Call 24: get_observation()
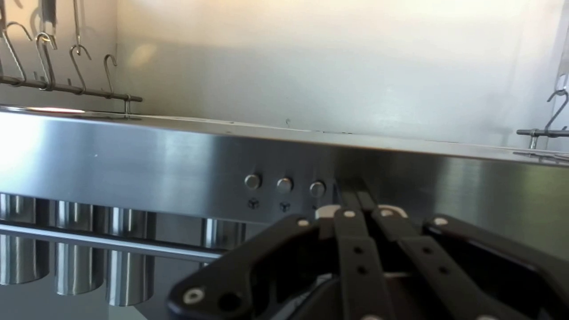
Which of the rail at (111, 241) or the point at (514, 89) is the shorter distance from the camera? The rail at (111, 241)
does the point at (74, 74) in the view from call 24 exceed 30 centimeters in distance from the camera Yes
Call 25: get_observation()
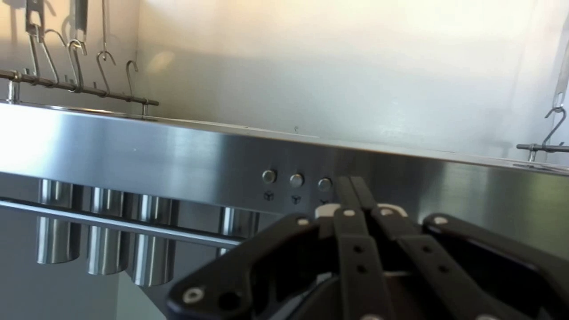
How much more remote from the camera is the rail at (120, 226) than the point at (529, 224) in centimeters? 5.8 centimeters
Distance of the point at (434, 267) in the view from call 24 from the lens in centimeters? 8.9 centimeters
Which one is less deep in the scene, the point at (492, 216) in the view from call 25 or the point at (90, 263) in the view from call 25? The point at (492, 216) in the view from call 25
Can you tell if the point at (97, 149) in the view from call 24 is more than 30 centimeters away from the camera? No
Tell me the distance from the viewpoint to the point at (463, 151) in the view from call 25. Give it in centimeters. 65.2 centimeters
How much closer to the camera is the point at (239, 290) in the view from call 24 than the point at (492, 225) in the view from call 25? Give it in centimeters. 11.0 centimeters
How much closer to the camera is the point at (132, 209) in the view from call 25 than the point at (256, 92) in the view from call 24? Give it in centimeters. 40.1 centimeters
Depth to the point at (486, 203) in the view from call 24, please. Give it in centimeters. 17.1 centimeters
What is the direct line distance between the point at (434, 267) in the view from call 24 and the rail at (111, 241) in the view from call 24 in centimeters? 20.9 centimeters
